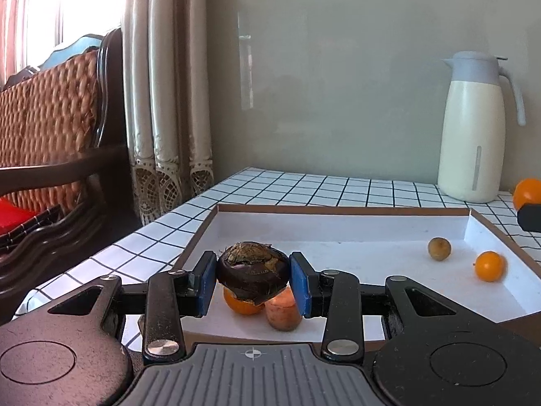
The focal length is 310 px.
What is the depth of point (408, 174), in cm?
59.5
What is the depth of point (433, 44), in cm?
50.5
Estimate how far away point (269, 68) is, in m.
0.66
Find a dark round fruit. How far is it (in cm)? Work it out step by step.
Pixel: (254, 271)
Edge pixels: (232, 292), (274, 248)
Apparent size = √((274 − 232)² + (292 − 248)²) = 61 px
True size ≈ 2.9 cm
Depth = focal length × true size ÷ apparent size = 310 × 2.9 ÷ 61 = 14.7 cm
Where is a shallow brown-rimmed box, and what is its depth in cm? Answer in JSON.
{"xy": [373, 243], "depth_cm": 34.3}
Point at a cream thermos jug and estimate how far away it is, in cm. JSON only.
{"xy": [473, 124], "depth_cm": 41.9}
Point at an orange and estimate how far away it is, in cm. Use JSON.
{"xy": [489, 265], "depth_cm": 23.3}
